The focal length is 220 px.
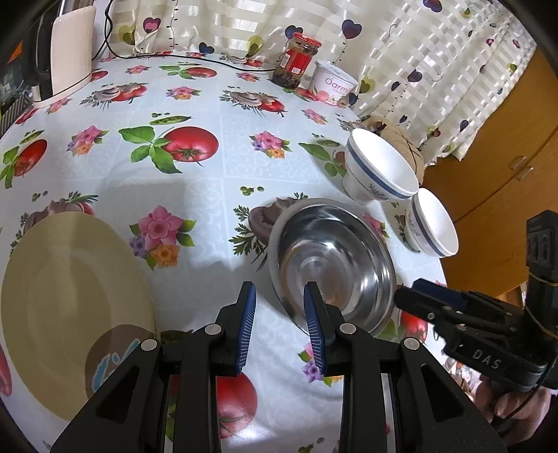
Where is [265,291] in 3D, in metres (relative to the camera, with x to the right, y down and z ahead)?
(-0.010, 0.047, 0.173)

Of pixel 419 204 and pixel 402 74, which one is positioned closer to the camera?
pixel 419 204

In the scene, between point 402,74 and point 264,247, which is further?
point 402,74

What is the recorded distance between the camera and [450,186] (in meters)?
0.737

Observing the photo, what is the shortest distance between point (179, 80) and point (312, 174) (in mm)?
295

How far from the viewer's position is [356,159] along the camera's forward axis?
0.215 meters

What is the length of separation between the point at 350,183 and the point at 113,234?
0.849 feet

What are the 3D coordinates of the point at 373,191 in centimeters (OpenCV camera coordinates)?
(10.9, -4.9, 22.3)

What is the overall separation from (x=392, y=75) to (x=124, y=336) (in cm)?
80.3

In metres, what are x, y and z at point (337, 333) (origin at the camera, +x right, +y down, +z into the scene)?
(0.022, 0.037, 0.072)

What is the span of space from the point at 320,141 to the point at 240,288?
0.265 m

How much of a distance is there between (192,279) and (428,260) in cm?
34.4

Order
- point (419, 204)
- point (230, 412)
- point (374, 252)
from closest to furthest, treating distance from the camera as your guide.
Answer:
point (230, 412) → point (374, 252) → point (419, 204)

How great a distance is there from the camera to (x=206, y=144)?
22.5 centimetres

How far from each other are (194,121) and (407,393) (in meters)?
0.314

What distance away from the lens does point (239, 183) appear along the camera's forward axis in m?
0.215

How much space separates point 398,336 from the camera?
0.199m

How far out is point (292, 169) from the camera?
25.7 cm

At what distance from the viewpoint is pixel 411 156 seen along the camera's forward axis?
0.594m

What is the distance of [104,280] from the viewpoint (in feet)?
0.332

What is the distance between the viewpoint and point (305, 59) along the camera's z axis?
0.339m

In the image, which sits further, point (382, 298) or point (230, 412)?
point (382, 298)

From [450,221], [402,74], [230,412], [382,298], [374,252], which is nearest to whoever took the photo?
[230,412]
